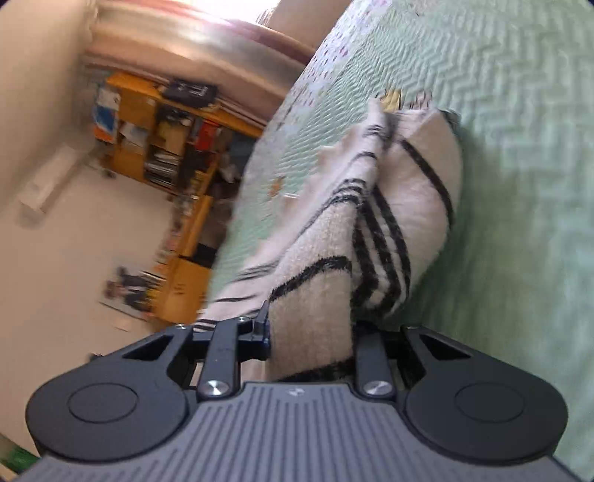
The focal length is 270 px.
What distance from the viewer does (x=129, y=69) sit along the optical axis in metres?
1.739

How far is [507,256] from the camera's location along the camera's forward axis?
115mm

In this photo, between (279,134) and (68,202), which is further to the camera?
(68,202)

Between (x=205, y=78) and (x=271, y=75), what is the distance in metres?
0.537

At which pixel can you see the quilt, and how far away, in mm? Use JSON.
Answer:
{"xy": [520, 185], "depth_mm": 117}

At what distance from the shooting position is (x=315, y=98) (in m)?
0.718

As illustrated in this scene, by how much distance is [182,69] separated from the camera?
181.7 centimetres

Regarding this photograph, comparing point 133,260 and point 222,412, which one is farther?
point 133,260

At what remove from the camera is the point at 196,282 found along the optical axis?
1611mm

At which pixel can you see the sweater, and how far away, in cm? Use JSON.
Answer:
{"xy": [404, 208], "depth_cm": 11.0}

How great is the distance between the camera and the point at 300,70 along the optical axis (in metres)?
1.861

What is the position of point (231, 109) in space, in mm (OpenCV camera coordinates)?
(-536, -1076, 2036)

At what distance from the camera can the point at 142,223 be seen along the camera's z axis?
2.193 m

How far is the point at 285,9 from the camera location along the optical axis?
5.148ft

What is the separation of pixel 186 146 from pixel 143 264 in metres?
1.046

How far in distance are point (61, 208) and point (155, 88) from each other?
132.7 centimetres

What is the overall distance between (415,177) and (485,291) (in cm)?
7.3

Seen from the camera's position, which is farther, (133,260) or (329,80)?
(133,260)

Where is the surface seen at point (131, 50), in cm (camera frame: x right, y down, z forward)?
(-143.4, -164.6, 164.3)
